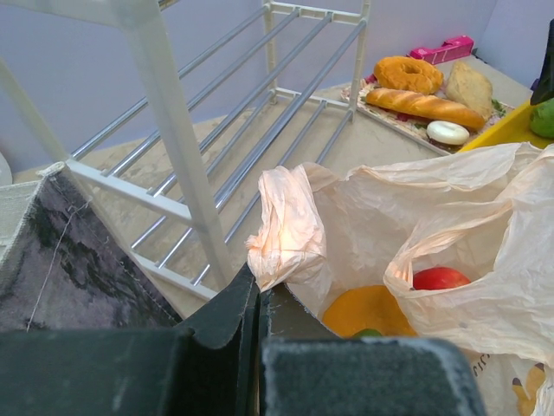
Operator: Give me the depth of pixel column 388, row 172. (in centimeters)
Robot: 27.8 centimeters
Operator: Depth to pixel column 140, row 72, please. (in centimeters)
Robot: 17.8 centimeters
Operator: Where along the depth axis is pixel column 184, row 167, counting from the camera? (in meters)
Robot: 0.226 meters
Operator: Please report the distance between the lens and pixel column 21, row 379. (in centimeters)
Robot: 3.1 centimeters
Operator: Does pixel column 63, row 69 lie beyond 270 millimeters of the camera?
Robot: Yep
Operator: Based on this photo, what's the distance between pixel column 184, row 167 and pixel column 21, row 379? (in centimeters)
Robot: 20.4 centimeters
